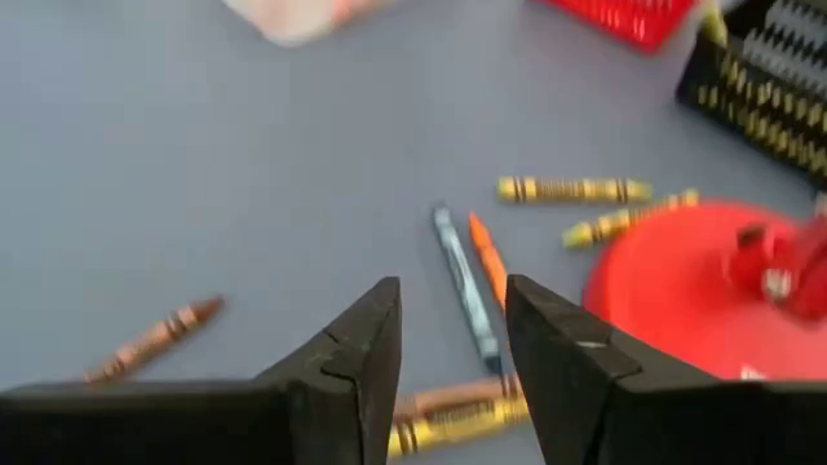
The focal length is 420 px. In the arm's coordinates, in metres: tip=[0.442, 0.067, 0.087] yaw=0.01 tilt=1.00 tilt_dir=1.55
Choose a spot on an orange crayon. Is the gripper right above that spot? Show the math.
Orange crayon: at (481, 238)
Spot straight below the gripper: (430, 393)
Error right in the image ≈ 0.027 m
Error up in the image ≈ 0.075 m
Image right, in the arm's axes = (cos(yaw), sin(yaw)) = (cos(0.01), sin(0.01)) = (1.000, 0.010)
Image up, in the arm's axes = (-sin(yaw), cos(yaw)) = (-0.010, 1.000)
Move = error right · image right + error up · image up = 0.027 · (1.000, 0.010) + 0.075 · (-0.010, 1.000) = (0.026, 0.075) m
Target = tip + move = (0.442, 0.067) + (0.026, 0.075) = (0.468, 0.142) m
Length of the move = √(0.026² + 0.075²) = 0.079 m
Lined up (within 0.02 m)? 0.079 ≥ 0.02, so no
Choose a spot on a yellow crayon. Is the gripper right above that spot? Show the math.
Yellow crayon: at (613, 224)
Spot straight below the gripper: (430, 393)
Error right in the image ≈ 0.100 m
Error up in the image ≈ 0.088 m
Image right, in the arm's axes = (cos(yaw), sin(yaw)) = (cos(0.01), sin(0.01)) = (1.000, 0.010)
Image up, in the arm's axes = (-sin(yaw), cos(yaw)) = (-0.010, 1.000)
Move = error right · image right + error up · image up = 0.100 · (1.000, 0.010) + 0.088 · (-0.010, 1.000) = (0.099, 0.089) m
Target = tip + move = (0.442, 0.067) + (0.099, 0.089) = (0.541, 0.156) m
Length of the move = √(0.099² + 0.089²) = 0.133 m
Lined up (within 0.02 m)? 0.133 ≥ 0.02, so no
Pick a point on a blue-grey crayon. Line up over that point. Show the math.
Blue-grey crayon: at (446, 231)
Spot straight below the gripper: (430, 393)
Error right in the image ≈ 0.009 m
Error up in the image ≈ 0.080 m
Image right, in the arm's axes = (cos(yaw), sin(yaw)) = (cos(0.01), sin(0.01)) = (1.000, 0.010)
Image up, in the arm's axes = (-sin(yaw), cos(yaw)) = (-0.010, 1.000)
Move = error right · image right + error up · image up = 0.009 · (1.000, 0.010) + 0.080 · (-0.010, 1.000) = (0.008, 0.080) m
Target = tip + move = (0.442, 0.067) + (0.008, 0.080) = (0.450, 0.147) m
Length of the move = √(0.008² + 0.080²) = 0.080 m
Lined up before moving (within 0.02 m)? 0.080 ≥ 0.02, so no
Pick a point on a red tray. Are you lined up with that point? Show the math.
Red tray: at (641, 21)
Spot straight below the gripper: (430, 393)
Error right in the image ≈ 0.164 m
Error up in the image ≈ 0.267 m
Image right, in the arm's axes = (cos(yaw), sin(yaw)) = (cos(0.01), sin(0.01)) = (1.000, 0.010)
Image up, in the arm's axes = (-sin(yaw), cos(yaw)) = (-0.010, 1.000)
Move = error right · image right + error up · image up = 0.164 · (1.000, 0.010) + 0.267 · (-0.010, 1.000) = (0.161, 0.269) m
Target = tip + move = (0.442, 0.067) + (0.161, 0.269) = (0.603, 0.336) m
Length of the move = √(0.161² + 0.269²) = 0.313 m
Lined up (within 0.02 m)? 0.313 ≥ 0.02, so no
